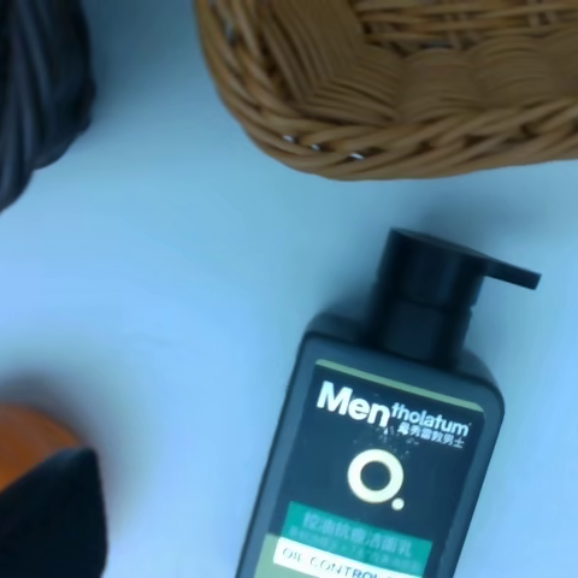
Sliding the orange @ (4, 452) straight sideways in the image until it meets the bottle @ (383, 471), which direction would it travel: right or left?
right
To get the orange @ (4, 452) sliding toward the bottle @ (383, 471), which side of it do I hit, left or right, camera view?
left
